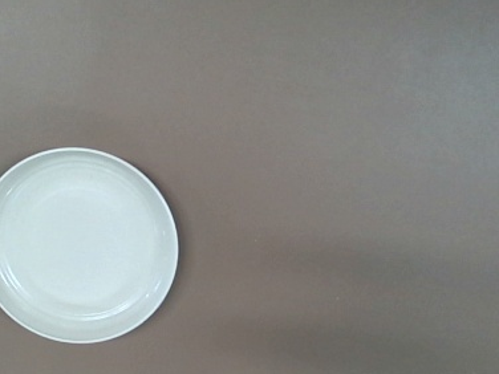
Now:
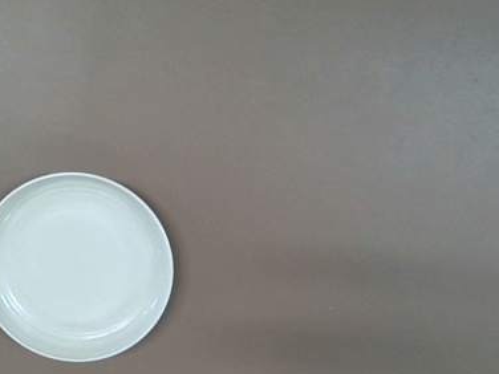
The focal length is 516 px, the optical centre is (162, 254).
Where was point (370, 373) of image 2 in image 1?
[375, 366]
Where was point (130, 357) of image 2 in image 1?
[130, 340]
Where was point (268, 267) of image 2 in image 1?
[276, 253]
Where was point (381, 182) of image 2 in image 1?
[397, 170]
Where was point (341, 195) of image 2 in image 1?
[355, 182]
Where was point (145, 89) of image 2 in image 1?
[156, 63]
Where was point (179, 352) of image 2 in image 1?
[181, 337]
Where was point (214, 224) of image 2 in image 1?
[222, 207]
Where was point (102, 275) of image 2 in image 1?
[105, 255]
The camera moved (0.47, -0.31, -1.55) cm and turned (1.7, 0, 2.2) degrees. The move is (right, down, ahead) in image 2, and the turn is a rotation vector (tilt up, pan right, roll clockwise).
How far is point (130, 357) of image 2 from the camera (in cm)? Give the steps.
Same point in image 1: (130, 340)
Lens distortion: small
Corrected for the turn = (130, 340) rotated by (-1.7, 0, -2.2) degrees = (133, 357)
Shift in x = 133 − 130 = 3 px, too small to triangulate
Depth ≈ 56.9 cm
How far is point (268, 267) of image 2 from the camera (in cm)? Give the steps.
Same point in image 1: (276, 253)
Lens distortion: small
Corrected for the turn = (276, 253) rotated by (-1.7, 0, -2.2) degrees = (276, 264)
Shift in x = 276 − 268 = 8 px, too small to triangulate
Depth ≈ 54.4 cm
